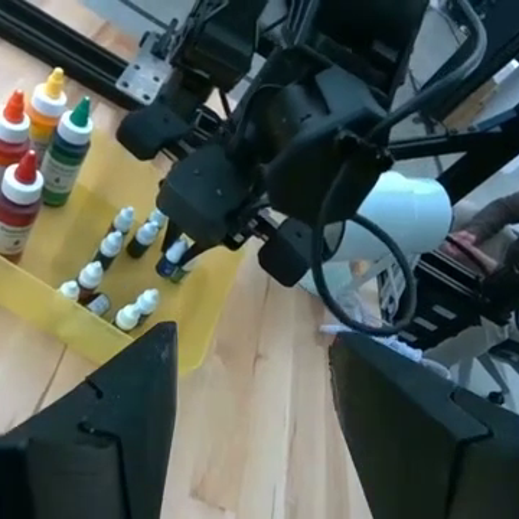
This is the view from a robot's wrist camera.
Question: Which side of the small vial at (144, 237) is the inner side, facing the small food coloring bottle at (13, 211), in the image, left or right?
Answer: Left

Question: If this photo were rotated 90 degrees counterclockwise, would the small vial at (144, 237) be below or above the small food coloring bottle at (13, 211)?
Answer: Above

